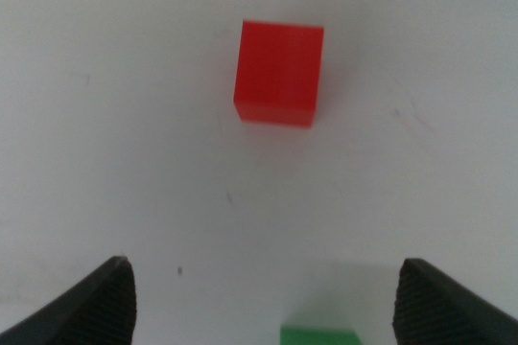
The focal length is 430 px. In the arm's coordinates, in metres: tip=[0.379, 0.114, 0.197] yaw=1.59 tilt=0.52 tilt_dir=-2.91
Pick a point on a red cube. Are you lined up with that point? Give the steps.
Red cube: pixel (281, 47)
Where the gripper would land: (283, 257)
Error right in the picture ~ 0.001 m
Error up in the picture ~ 0.123 m
Picture right, in the arm's axes = (cos(yaw), sin(yaw)) = (cos(1.59), sin(1.59)) = (-0.019, 1.000)
Picture up, in the arm's axes = (-sin(yaw), cos(yaw)) = (-1.000, -0.019)
Move = error right * picture right + error up * picture up = 0.001 * (-0.019, 1.000) + 0.123 * (-1.000, -0.019) = (-0.123, -0.001) m
Target = tip + move = (0.379, 0.114) + (-0.123, -0.001) = (0.256, 0.113) m
Distance to move = sqrt((-0.123)**2 + (-0.001)**2) = 0.123 m
Lined up (within 0.02 m)? 0.123 >= 0.02, so no
